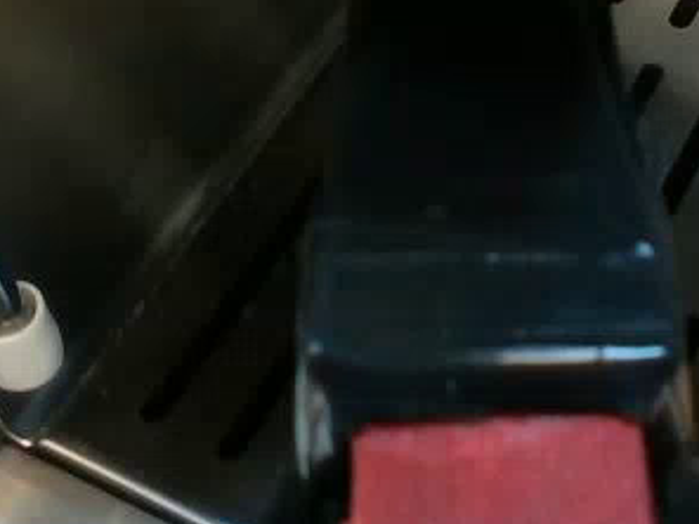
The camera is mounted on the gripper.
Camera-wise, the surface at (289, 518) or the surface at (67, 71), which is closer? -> The surface at (289, 518).
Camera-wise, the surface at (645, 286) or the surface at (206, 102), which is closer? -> The surface at (645, 286).
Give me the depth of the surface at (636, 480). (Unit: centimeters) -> 8.9 cm.
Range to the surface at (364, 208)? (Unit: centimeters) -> 9.5 cm.
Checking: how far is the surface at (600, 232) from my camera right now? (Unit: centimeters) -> 9.3 cm.
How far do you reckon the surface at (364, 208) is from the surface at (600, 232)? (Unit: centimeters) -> 1.6 cm.
